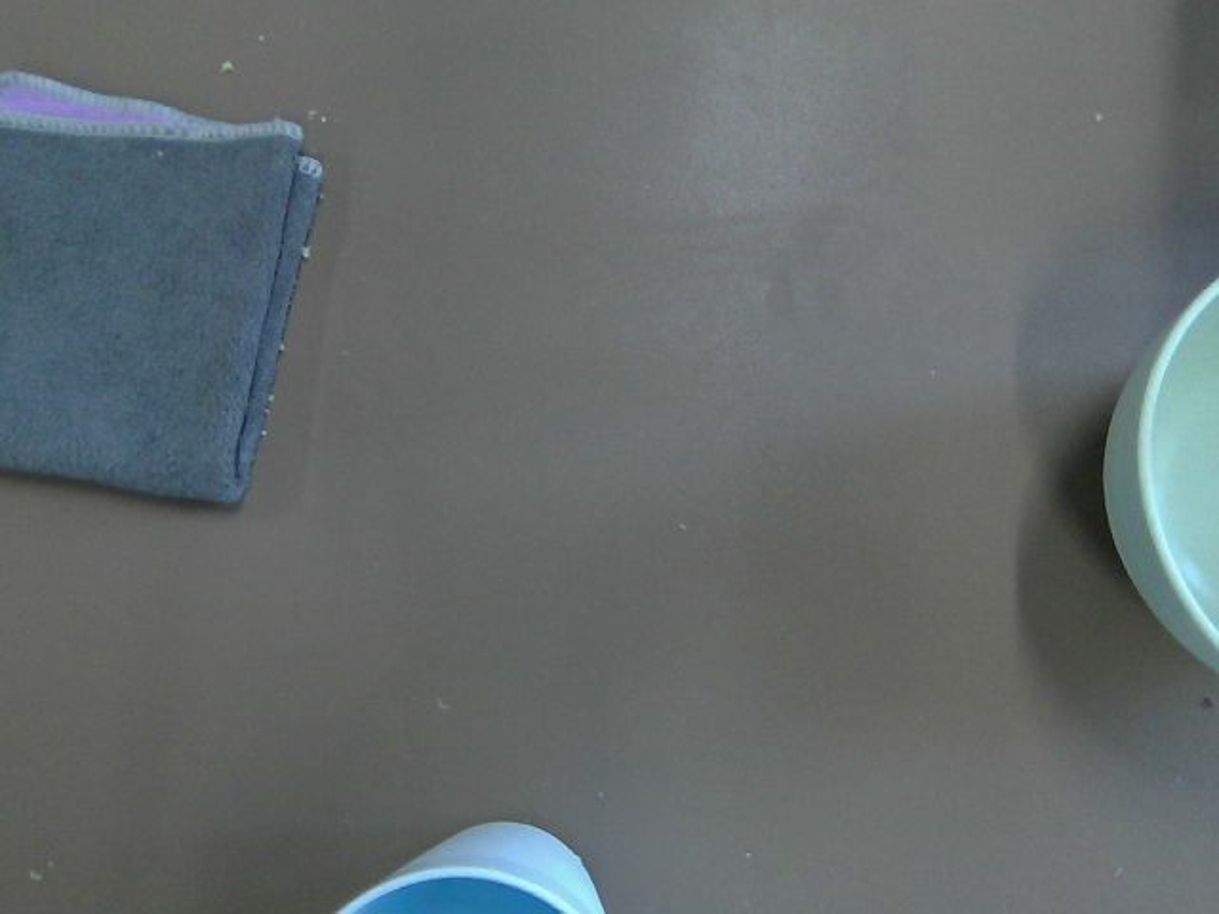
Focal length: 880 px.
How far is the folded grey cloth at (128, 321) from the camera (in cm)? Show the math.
Real span: about 12.7 cm
Endpoints: (101, 485), (165, 107)
Span in the image = sqrt((165 - 101)^2 + (485 - 107)^2) = 383 px
Distance from the camera = focal length * real span / span in the image = 880 * 12.7 / 383 = 29.2 cm
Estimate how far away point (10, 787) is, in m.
0.267
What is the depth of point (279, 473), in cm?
28.2
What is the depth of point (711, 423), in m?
0.285
